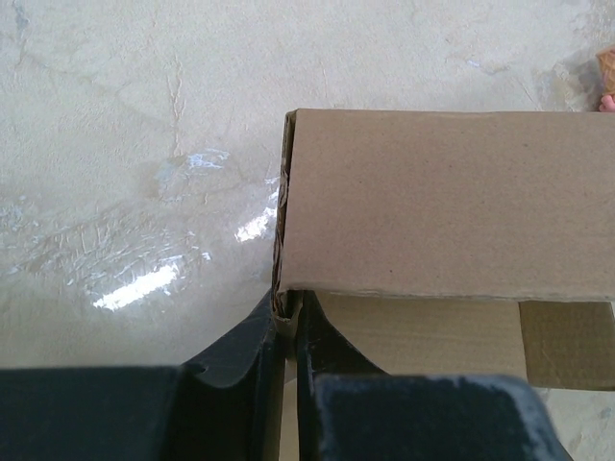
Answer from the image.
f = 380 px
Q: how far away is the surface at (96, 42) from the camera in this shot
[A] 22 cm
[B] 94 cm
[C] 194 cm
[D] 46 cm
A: A
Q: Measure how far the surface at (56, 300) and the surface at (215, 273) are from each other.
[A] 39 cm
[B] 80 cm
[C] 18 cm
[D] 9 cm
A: D
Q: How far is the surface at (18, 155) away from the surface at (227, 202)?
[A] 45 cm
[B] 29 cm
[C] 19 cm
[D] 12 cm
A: D
